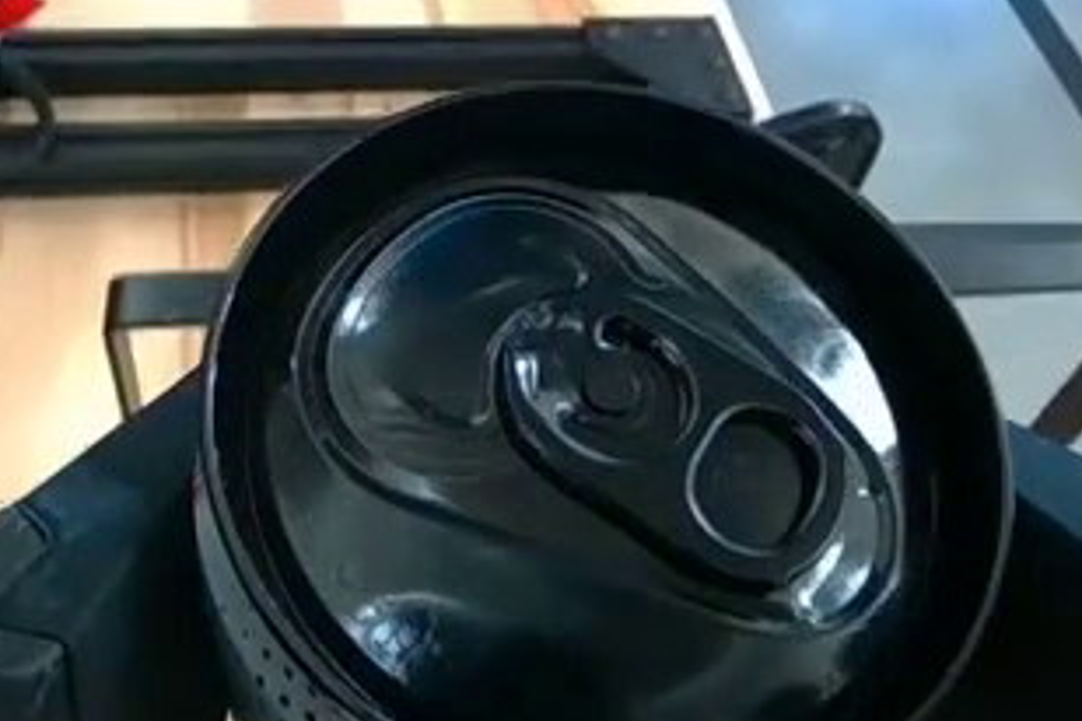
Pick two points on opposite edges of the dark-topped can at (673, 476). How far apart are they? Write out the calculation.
True size ≈ 5.6 cm
Opposite edges: (197, 476), (1013, 476)
Apparent size = 1013 - 197 = 816 px
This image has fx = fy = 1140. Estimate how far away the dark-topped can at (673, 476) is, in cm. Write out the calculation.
Depth = focal length · true size / apparent size = 1140 · 5.6 / 816 = 7.8 cm
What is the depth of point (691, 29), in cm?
49.7
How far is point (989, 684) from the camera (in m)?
0.081
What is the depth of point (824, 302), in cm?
9.2
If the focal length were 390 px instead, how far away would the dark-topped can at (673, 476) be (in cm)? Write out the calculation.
Depth = focal length · true size / apparent size = 390 · 5.6 / 816 = 2.7 cm
